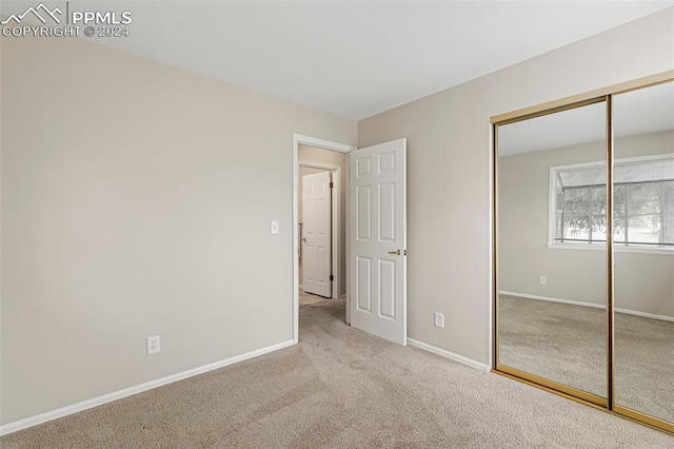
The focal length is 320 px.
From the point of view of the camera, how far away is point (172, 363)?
2486 mm

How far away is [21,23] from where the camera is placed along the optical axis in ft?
6.33

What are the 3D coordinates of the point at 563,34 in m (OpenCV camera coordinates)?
(1.48, -1.24, 2.10)

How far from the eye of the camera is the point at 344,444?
1765mm

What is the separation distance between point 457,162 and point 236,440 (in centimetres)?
261

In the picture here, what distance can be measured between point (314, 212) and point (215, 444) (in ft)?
12.7

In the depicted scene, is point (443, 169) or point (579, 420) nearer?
point (579, 420)

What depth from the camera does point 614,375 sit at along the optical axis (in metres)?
2.09

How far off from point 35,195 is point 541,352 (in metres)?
3.66

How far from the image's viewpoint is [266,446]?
176 cm

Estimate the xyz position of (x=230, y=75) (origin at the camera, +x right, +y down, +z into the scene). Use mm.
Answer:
(-887, -1237, 2674)

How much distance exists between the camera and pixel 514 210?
2553 millimetres

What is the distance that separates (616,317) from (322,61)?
106 inches

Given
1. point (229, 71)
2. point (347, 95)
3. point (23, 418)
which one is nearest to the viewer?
point (23, 418)

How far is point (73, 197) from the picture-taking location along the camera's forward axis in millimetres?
2072

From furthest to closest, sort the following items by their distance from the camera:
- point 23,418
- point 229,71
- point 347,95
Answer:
point 347,95
point 229,71
point 23,418

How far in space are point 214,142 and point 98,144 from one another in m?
0.80

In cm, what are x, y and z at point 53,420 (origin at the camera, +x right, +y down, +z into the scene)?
(-176, 121, 199)

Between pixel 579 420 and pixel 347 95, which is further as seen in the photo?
pixel 347 95

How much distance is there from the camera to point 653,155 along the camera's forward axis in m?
1.94

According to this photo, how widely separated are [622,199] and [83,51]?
11.9ft

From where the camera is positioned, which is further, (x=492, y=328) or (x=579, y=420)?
(x=492, y=328)

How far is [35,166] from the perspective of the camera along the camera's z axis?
195 centimetres
